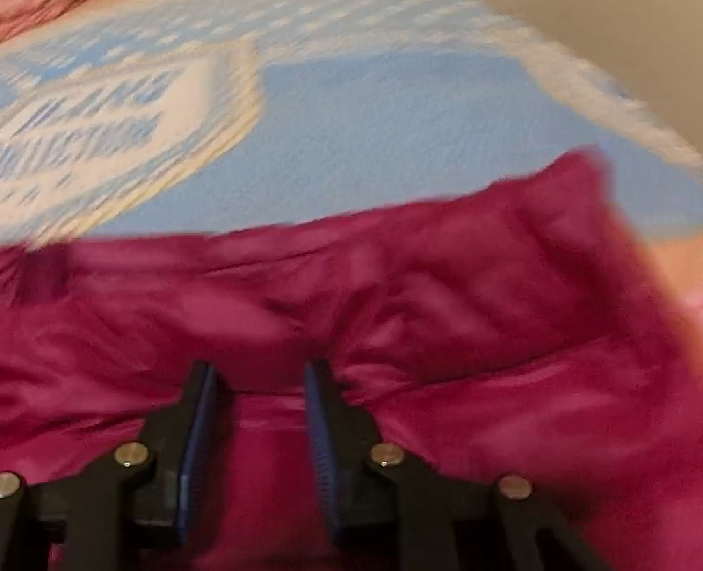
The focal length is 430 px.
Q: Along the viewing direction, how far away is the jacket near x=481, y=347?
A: Estimated at 14.1 cm.
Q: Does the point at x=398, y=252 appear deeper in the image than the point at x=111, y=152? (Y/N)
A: N
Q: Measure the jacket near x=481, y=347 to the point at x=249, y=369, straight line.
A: I get 7.7 cm.
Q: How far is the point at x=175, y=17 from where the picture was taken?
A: Roughly 53.8 cm from the viewpoint.
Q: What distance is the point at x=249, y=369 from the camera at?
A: About 13.1 cm from the camera.
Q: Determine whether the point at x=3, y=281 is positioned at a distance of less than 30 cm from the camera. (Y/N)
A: Y
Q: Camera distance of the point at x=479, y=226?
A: I'd say 15.7 cm.
